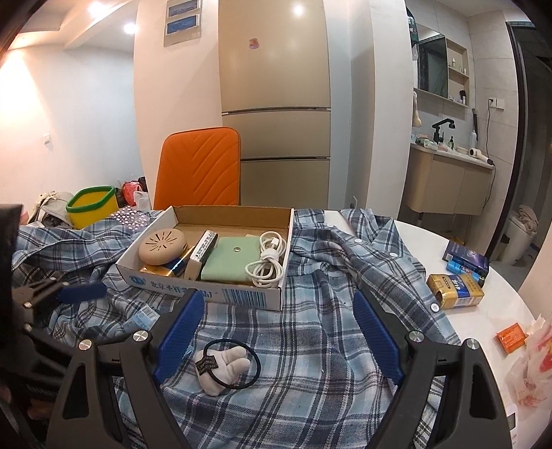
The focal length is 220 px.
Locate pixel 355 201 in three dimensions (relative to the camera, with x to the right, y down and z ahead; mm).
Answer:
(530, -157, 1396)

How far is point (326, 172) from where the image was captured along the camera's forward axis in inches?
41.51

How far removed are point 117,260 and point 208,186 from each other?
0.405m

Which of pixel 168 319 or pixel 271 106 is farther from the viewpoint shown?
pixel 271 106

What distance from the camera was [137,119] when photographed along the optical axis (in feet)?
4.543

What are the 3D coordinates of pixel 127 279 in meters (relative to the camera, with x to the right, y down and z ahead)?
(-0.218, 0.079, 0.259)

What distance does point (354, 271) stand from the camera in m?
0.263

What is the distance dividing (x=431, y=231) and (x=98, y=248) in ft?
7.426

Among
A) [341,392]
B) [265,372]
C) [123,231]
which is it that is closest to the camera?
[341,392]

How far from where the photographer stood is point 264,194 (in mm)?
1128

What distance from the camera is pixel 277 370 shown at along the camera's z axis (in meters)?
0.171

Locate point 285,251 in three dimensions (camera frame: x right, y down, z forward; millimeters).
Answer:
(12, 33, 266)

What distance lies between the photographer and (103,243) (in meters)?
0.310

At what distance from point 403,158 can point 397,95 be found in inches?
14.19

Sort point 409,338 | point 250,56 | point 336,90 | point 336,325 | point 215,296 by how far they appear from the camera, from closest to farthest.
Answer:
point 409,338, point 336,325, point 215,296, point 250,56, point 336,90

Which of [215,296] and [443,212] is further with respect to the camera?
[443,212]

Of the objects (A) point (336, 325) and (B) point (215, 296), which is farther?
(B) point (215, 296)

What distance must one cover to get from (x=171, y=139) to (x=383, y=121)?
3.299 ft

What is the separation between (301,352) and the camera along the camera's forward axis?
18.5 centimetres

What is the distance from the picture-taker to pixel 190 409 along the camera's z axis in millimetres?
126

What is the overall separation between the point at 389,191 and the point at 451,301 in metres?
1.082

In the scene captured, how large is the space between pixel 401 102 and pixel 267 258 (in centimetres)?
116.3

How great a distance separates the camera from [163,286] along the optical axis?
245 millimetres
